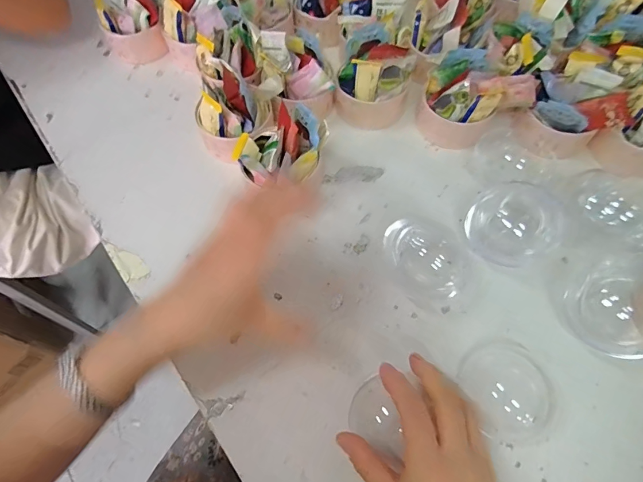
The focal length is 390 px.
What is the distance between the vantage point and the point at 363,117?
44.8 cm

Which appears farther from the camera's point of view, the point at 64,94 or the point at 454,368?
the point at 64,94

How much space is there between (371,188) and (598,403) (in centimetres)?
28.3

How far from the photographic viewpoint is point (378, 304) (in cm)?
37.0

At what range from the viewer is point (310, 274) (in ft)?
1.271

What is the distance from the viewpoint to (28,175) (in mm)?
622

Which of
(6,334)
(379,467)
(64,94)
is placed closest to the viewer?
(379,467)

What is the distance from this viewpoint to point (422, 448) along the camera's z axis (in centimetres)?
25.8

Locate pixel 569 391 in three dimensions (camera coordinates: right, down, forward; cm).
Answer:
(21.2, 12.9, 33.3)

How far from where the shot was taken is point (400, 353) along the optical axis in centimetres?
35.0

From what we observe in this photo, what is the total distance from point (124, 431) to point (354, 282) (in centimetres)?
89.7

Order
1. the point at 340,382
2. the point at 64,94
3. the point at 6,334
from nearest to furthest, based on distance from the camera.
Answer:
the point at 340,382 < the point at 64,94 < the point at 6,334

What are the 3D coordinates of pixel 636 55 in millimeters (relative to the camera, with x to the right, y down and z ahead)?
(329, -193, 407)

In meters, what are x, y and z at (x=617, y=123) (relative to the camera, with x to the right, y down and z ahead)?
(0.296, -0.117, 0.389)

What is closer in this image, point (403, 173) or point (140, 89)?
point (403, 173)

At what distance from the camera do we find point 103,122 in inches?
18.54

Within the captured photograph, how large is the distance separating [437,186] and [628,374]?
24.0 cm

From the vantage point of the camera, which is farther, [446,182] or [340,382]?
[446,182]

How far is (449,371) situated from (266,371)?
0.161m

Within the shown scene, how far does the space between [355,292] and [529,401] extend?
0.169 metres

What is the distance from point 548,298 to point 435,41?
1.025ft

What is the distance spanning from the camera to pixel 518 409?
311 mm

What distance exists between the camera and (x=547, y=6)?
0.419 m
